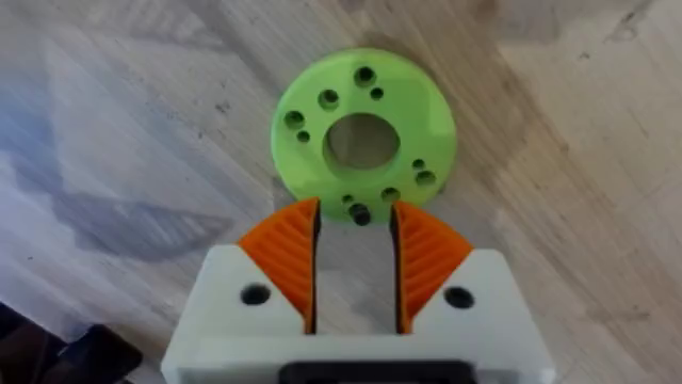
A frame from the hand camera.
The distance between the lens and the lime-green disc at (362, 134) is 200 millimetres.
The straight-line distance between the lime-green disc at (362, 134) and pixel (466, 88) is 55 millimetres.
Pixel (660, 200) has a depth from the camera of 207 millimetres.
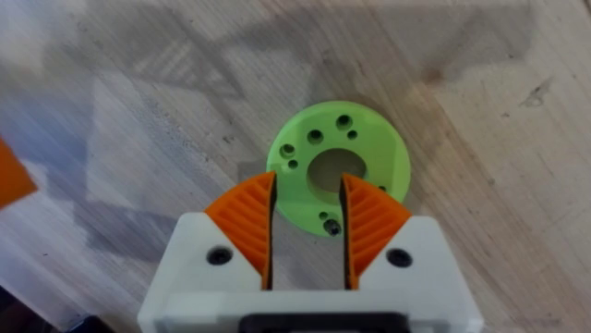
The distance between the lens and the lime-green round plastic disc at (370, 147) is 193 millimetres.
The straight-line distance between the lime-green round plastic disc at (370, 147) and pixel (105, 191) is 192 millimetres.
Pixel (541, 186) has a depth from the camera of 222 millimetres.
